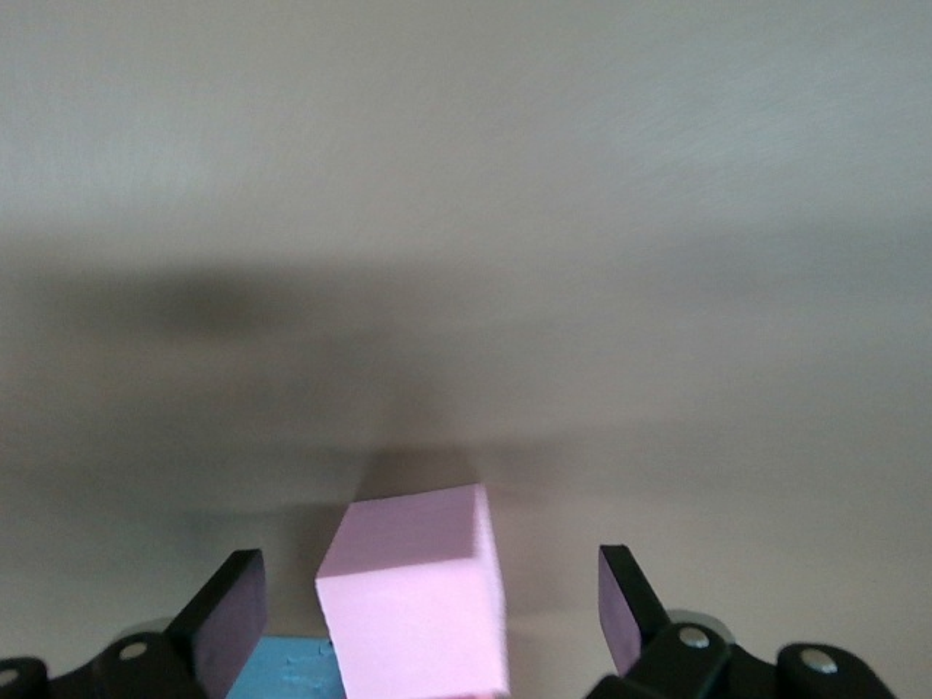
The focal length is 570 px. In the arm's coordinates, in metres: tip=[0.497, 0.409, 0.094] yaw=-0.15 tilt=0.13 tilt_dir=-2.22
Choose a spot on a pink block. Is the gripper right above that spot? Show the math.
Pink block: at (409, 575)
Going straight down, the gripper lands at: (455, 440)
Gap right in the picture ≈ -0.012 m
Gap up in the picture ≈ -0.023 m
Picture right, in the arm's axes = (cos(yaw), sin(yaw)) = (cos(-0.15), sin(-0.15)) = (0.989, -0.149)
Picture up, in the arm's axes = (-sin(yaw), cos(yaw)) = (0.149, 0.989)
Move = gap right * picture right + gap up * picture up = -0.012 * (0.989, -0.149) + (-0.023) * (0.149, 0.989) = (-0.015, -0.021) m
New position = tip + move = (0.497, 0.409) + (-0.015, -0.021) = (0.482, 0.388) m
Length of the move = sqrt((-0.015)^2 + (-0.021)^2) = 0.026 m
Lined up (within 0.02 m)? 0.026 >= 0.02, so no
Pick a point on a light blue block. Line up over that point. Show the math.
Light blue block: at (286, 669)
Going straight down, the gripper lands at: (455, 440)
Gap right in the picture ≈ -0.084 m
Gap up in the picture ≈ -0.118 m
Picture right, in the arm's axes = (cos(yaw), sin(yaw)) = (cos(-0.15), sin(-0.15)) = (0.989, -0.149)
Picture up, in the arm's axes = (-sin(yaw), cos(yaw)) = (0.149, 0.989)
Move = gap right * picture right + gap up * picture up = -0.084 * (0.989, -0.149) + (-0.118) * (0.149, 0.989) = (-0.101, -0.104) m
New position = tip + move = (0.497, 0.409) + (-0.101, -0.104) = (0.396, 0.305) m
Length of the move = sqrt((-0.101)^2 + (-0.104)^2) = 0.145 m
Lined up before the move (within 0.02 m)? 0.145 >= 0.02, so no
